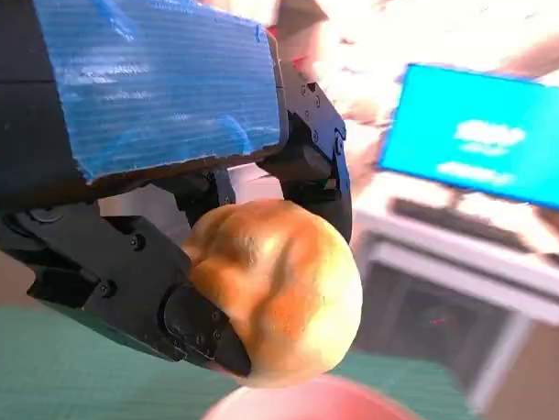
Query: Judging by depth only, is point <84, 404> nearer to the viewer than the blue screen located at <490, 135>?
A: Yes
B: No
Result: A
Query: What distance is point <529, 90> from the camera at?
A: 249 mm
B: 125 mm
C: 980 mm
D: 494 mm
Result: C
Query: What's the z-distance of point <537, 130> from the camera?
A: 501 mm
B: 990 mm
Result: B
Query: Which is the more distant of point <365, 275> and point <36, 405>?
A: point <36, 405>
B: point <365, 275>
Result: B
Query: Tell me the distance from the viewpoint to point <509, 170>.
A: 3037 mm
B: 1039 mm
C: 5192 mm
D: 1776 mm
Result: B
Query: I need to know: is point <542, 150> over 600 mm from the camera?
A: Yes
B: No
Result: A
